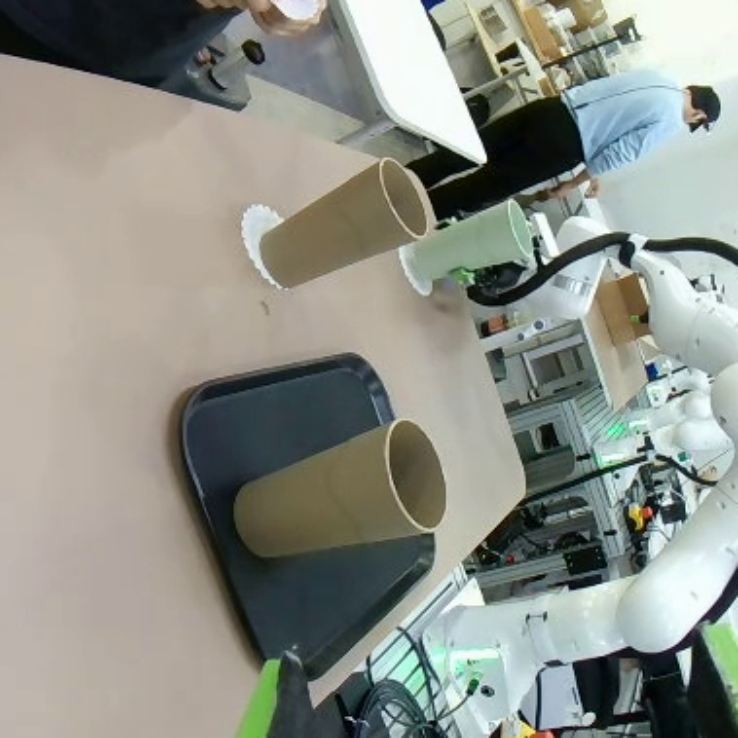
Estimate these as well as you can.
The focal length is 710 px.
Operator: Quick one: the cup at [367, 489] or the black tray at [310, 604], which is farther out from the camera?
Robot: the black tray
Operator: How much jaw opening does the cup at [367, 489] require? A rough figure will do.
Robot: approximately 7 cm
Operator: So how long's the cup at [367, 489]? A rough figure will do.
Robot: approximately 17 cm
